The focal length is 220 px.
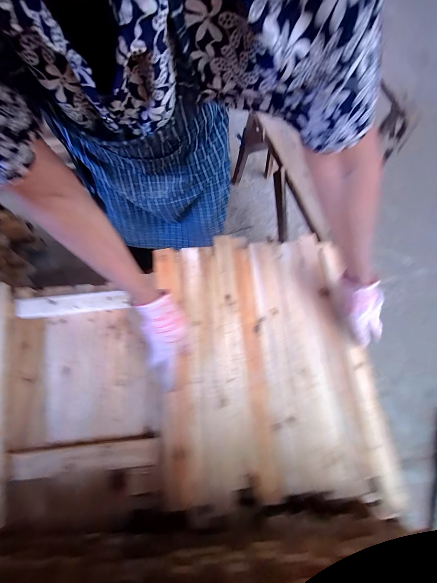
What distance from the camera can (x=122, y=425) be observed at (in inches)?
18.04

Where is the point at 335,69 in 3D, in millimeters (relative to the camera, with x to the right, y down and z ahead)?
(99, -188, 185)

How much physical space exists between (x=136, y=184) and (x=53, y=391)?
1.710 ft

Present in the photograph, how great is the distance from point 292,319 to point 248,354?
0.395 ft

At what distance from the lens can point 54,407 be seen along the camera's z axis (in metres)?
0.483

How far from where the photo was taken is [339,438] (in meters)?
0.402

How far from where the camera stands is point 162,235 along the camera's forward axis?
2.403 ft

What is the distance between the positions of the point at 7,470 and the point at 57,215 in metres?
0.495

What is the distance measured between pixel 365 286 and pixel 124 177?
563mm

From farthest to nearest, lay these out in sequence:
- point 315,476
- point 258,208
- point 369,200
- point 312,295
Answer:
point 258,208
point 312,295
point 315,476
point 369,200

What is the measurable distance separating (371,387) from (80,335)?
0.652m

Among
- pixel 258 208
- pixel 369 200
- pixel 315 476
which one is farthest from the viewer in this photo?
pixel 258 208

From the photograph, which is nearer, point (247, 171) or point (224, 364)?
point (224, 364)

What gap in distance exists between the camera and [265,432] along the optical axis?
410mm

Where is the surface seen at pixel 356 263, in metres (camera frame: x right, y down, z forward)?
(0.239, -0.048, 0.377)

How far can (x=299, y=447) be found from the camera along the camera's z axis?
1.312 ft

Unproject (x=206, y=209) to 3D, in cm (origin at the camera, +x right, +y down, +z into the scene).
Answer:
(-3.5, -23.0, 61.3)

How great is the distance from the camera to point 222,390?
437 mm

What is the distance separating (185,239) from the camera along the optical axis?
732 mm

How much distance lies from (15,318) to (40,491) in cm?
36.9

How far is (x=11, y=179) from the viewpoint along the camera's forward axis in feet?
0.801

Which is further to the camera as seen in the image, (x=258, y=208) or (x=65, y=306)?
(x=258, y=208)

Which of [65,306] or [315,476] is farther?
[65,306]
